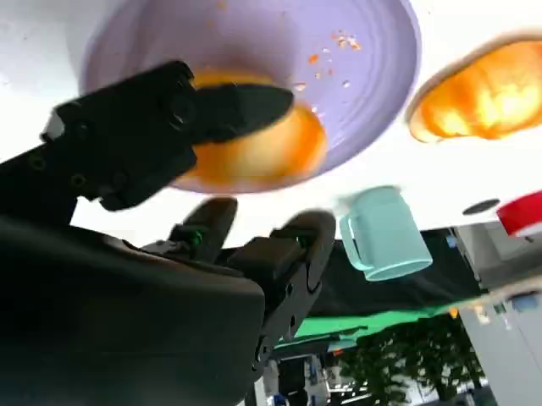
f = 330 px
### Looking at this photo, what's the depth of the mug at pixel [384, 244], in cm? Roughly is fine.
37 centimeters

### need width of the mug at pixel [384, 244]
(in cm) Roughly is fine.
9 centimeters

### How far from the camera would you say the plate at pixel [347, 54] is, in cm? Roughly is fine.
20 centimeters

